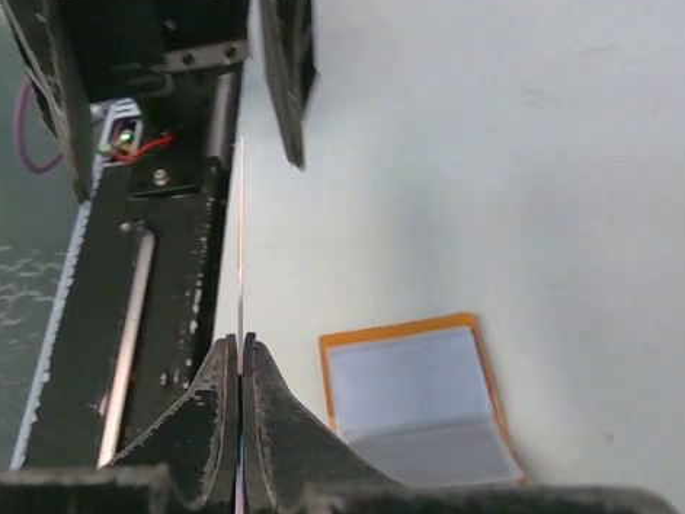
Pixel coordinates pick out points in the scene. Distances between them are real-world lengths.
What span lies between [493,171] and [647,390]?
19.5cm

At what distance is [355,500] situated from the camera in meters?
0.033

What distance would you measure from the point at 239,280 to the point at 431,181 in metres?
0.169

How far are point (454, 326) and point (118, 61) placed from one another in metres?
0.266

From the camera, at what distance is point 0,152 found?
2.040 feet

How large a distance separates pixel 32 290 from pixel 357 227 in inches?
10.93

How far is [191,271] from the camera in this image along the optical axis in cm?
49.1

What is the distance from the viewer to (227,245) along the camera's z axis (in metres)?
0.505

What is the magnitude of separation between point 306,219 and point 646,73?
293 mm

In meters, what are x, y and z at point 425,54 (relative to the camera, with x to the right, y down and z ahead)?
(0.073, -0.185, 0.601)

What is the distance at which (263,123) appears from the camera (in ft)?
1.913

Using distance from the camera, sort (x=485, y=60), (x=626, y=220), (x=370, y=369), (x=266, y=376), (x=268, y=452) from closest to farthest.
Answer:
(x=268, y=452) → (x=266, y=376) → (x=370, y=369) → (x=626, y=220) → (x=485, y=60)

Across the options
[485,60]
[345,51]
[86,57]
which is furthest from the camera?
[345,51]

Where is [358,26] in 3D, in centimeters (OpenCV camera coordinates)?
(1.3, -22.9, 64.4)

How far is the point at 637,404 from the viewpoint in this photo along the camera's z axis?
38.9 cm

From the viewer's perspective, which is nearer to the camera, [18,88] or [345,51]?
[345,51]

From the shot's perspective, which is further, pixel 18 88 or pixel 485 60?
pixel 18 88

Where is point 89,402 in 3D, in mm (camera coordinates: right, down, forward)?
(-184, 106, 431)

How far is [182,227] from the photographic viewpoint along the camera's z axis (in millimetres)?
520

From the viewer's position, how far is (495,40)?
596mm

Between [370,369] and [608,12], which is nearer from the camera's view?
[370,369]

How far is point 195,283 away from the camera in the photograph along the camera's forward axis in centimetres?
48.4

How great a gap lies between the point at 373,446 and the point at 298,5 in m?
0.255
